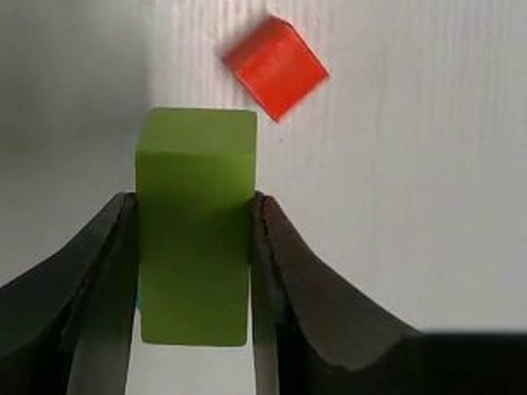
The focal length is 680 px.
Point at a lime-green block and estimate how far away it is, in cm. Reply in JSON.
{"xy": [194, 212], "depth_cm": 14.0}
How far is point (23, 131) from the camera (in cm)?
24.4
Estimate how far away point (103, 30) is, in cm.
23.9
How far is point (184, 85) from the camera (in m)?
0.249
